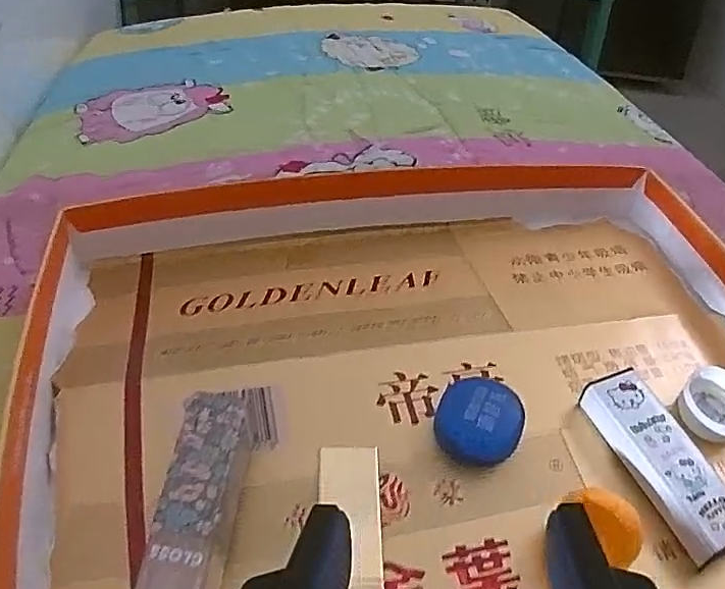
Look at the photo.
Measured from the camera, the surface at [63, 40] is 55.0 cm away.
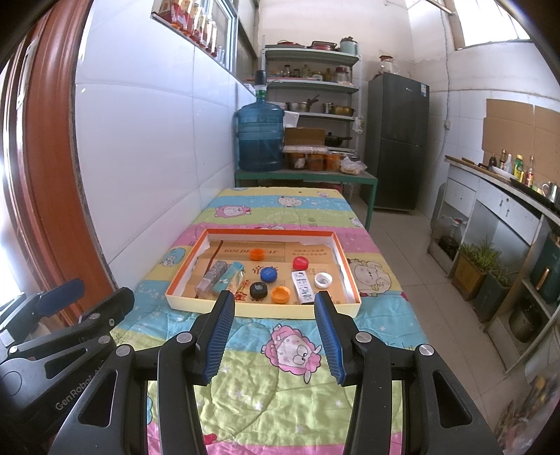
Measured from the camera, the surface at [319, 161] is 116.0 cm away.
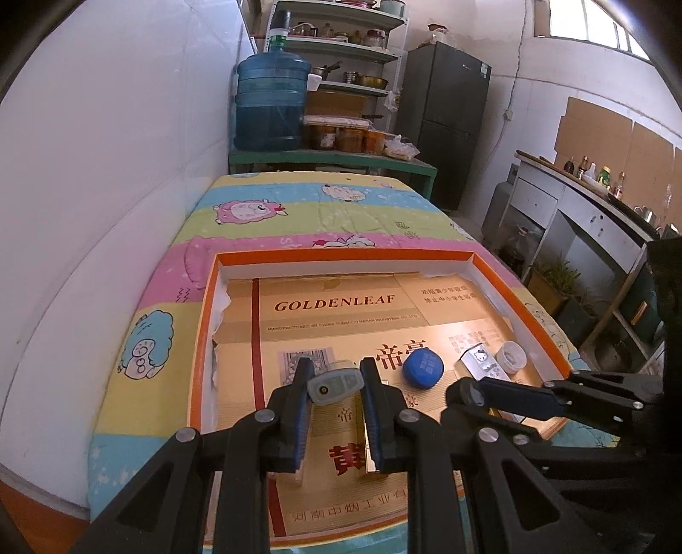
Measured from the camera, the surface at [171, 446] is 5.7 cm away.
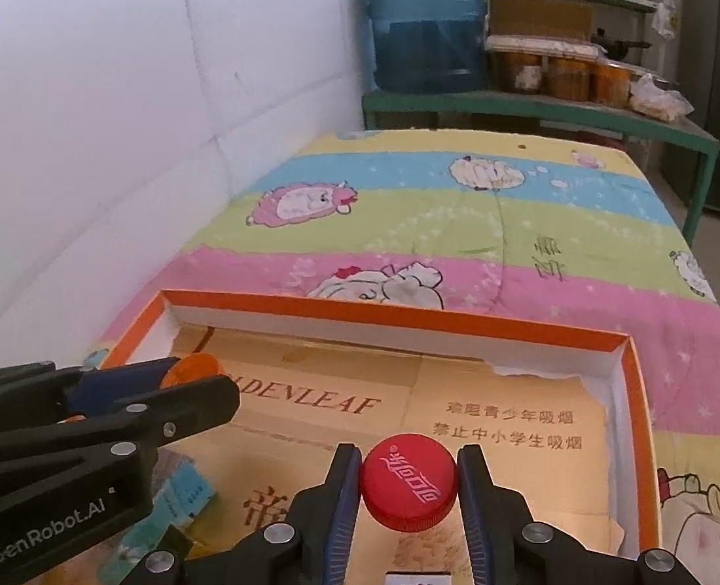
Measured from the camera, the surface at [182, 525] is 14.8 cm away.
